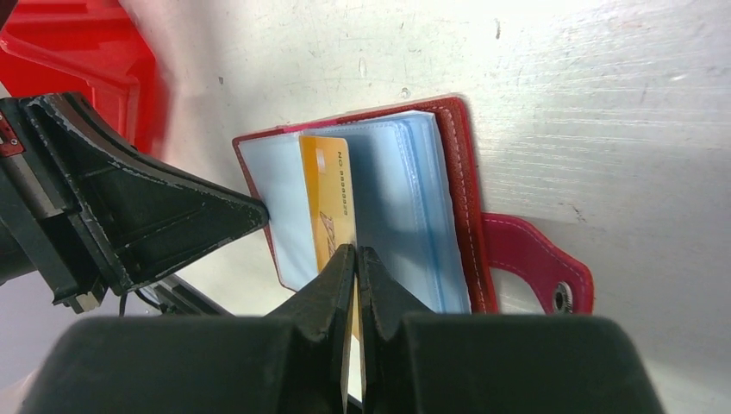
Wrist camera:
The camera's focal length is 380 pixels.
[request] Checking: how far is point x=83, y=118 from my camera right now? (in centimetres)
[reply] About 19.0 centimeters
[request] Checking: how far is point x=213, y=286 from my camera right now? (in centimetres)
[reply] About 39.2 centimeters
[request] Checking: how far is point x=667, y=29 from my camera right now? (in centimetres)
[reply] About 8.2 centimeters
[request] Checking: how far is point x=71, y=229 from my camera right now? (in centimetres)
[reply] About 17.6 centimeters
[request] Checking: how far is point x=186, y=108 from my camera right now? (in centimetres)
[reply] About 26.5 centimeters
